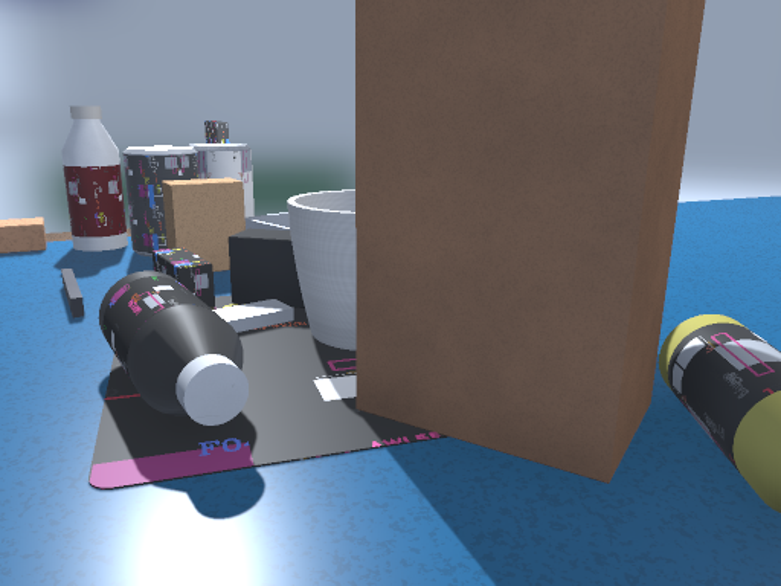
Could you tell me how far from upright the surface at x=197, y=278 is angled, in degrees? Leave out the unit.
0
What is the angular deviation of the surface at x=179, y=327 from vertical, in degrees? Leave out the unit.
58
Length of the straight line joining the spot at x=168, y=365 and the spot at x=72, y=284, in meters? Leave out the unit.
0.266
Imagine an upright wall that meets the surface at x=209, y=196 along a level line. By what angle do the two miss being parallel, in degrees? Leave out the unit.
0
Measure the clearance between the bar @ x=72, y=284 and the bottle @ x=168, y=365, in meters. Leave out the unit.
0.110
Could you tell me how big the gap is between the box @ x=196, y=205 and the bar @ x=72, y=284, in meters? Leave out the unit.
0.088
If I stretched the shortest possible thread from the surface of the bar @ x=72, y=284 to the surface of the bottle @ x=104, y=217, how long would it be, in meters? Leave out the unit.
0.142
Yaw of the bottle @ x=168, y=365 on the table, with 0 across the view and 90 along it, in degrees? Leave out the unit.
57
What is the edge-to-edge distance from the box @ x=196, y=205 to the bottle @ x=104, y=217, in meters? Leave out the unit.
0.119
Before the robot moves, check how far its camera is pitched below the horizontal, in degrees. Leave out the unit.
16
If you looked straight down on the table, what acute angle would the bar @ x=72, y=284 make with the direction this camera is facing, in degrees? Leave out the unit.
30
